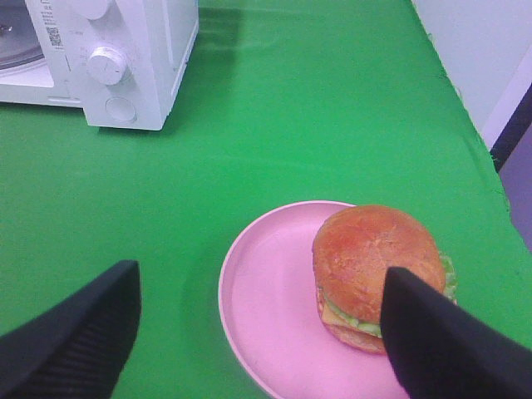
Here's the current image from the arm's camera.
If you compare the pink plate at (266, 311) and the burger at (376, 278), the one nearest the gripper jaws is the burger.
